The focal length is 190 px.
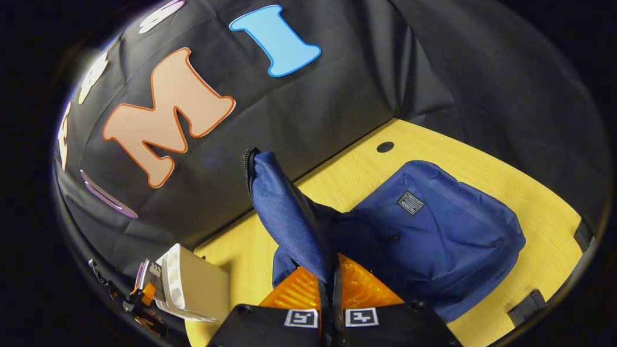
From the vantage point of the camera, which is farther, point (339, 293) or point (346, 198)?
point (346, 198)

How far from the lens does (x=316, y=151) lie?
0.541m

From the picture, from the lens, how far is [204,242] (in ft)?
2.053

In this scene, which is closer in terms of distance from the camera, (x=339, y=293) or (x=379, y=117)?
(x=339, y=293)

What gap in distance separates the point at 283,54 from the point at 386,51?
0.316 meters

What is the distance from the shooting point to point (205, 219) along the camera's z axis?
55.5 centimetres

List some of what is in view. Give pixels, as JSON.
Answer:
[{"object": "schoolbag", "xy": [436, 238]}]

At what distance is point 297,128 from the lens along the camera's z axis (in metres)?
0.492

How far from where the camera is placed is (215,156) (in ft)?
1.514

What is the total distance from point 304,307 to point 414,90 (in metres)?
0.661

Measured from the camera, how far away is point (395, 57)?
1.428 ft

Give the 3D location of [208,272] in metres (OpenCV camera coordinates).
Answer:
(-0.282, 0.297, 0.385)

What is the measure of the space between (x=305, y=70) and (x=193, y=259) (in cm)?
63.2

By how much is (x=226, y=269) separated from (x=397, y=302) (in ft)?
1.841

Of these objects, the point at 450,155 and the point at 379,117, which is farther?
the point at 379,117

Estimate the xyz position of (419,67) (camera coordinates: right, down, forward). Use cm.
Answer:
(35.9, -41.7, 44.8)

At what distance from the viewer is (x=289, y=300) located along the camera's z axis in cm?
7.7

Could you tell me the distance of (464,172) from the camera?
28.4cm
